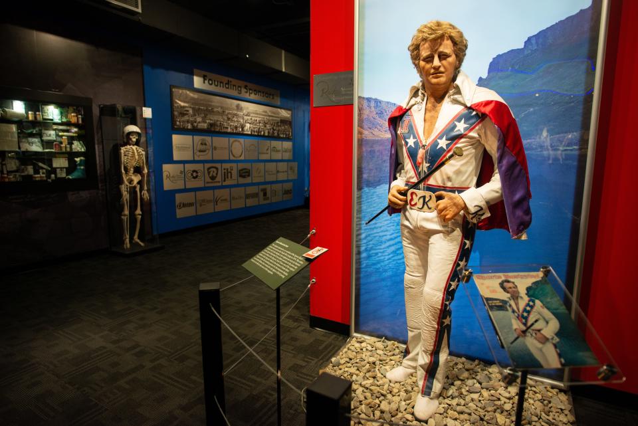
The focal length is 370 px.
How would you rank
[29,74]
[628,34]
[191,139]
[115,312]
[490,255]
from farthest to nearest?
[191,139] > [29,74] > [115,312] > [490,255] > [628,34]

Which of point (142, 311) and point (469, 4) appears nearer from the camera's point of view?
point (469, 4)

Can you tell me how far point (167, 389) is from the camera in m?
2.19

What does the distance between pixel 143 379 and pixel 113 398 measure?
0.66 ft

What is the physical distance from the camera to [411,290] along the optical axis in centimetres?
200

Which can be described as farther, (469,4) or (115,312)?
(115,312)

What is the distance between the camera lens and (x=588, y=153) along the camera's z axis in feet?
6.29

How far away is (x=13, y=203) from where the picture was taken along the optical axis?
424cm

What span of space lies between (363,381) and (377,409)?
226 mm

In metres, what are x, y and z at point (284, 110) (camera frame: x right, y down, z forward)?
(-0.82, -2.42, 8.73)

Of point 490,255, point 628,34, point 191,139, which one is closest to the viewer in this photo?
point 628,34

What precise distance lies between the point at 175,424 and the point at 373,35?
250 cm

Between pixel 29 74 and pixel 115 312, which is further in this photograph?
pixel 29 74

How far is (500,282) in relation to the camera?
4.04ft

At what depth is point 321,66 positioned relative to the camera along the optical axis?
2.57 metres

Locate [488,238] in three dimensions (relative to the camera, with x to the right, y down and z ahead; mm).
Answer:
(1024, 153, 2236)

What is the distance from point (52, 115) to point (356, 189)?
4.10m

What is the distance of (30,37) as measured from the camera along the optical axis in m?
4.28

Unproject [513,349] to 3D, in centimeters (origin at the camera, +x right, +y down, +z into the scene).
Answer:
(53, 37, 100)

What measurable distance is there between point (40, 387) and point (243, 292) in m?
1.85

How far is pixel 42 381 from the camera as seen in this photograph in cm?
225

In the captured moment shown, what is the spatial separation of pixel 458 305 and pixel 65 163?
4.85 m

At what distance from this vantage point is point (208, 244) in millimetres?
5762
